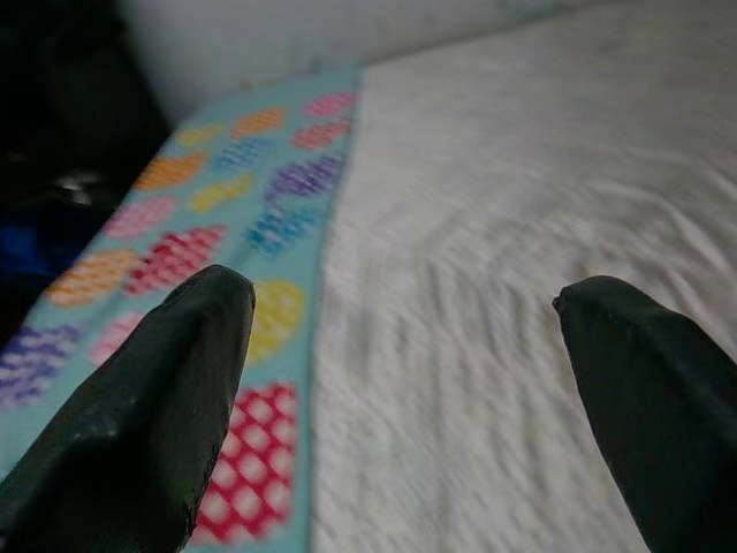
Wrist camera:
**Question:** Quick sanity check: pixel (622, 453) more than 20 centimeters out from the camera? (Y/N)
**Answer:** N

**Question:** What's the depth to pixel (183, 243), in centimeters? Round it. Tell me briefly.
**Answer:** The camera is separated from pixel (183, 243) by 74 centimeters.

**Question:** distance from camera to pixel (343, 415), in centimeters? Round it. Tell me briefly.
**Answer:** Seen from the camera, pixel (343, 415) lies at a depth of 43 centimeters.

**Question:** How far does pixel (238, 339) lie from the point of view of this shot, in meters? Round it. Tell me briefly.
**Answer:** The distance from the camera to pixel (238, 339) is 0.09 meters.

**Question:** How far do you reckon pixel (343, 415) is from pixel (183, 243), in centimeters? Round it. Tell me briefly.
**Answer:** The segment joining pixel (343, 415) and pixel (183, 243) has a length of 45 centimeters.

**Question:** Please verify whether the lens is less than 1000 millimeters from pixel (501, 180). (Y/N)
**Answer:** Y

